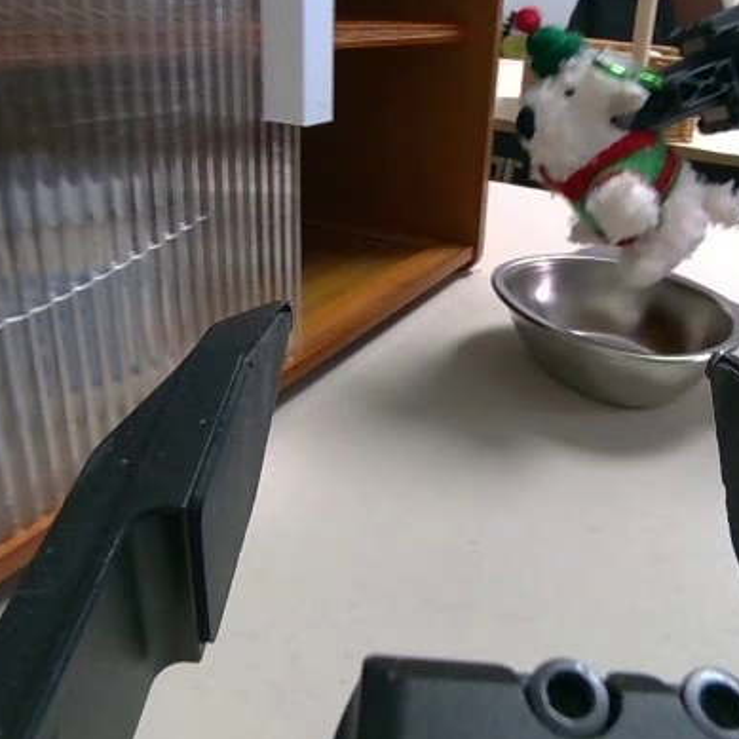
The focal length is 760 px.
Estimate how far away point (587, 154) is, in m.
0.371
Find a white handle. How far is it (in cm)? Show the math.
Position in the image: (299, 46)
Endpoints: (261, 45), (335, 45)
Size in the image = 335 - 261 = 74 px
Real size ~ 2.7 cm
Distance from the camera = focal length * real size / size in the image = 760 * 2.7 / 74 = 27.7 cm
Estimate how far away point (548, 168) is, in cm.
38.3
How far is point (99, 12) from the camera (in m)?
0.214
